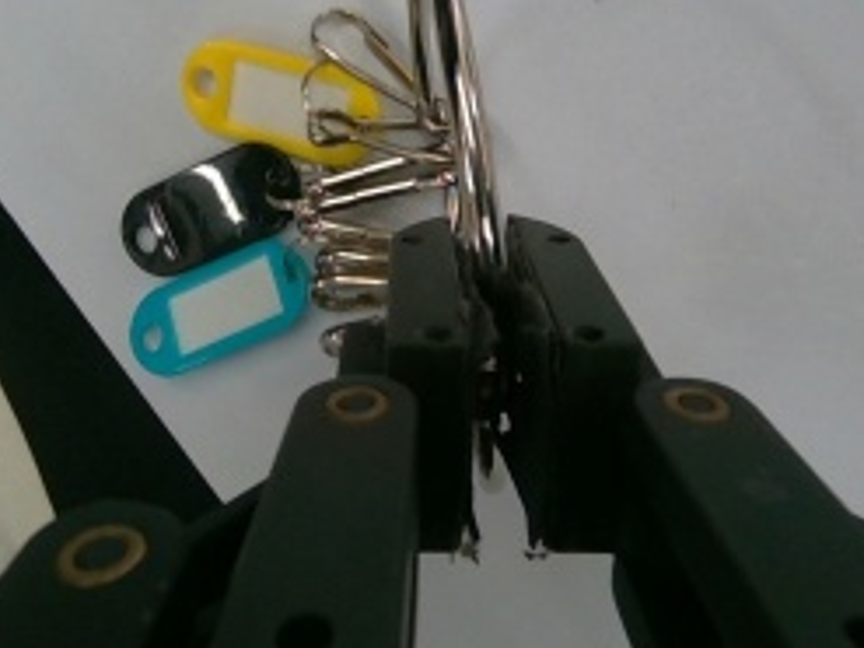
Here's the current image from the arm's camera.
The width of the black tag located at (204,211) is 0.9 in.
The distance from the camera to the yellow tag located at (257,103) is 6.9 in.
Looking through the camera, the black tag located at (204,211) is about 6.9 in away.
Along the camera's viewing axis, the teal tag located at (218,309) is 7.0 in out.
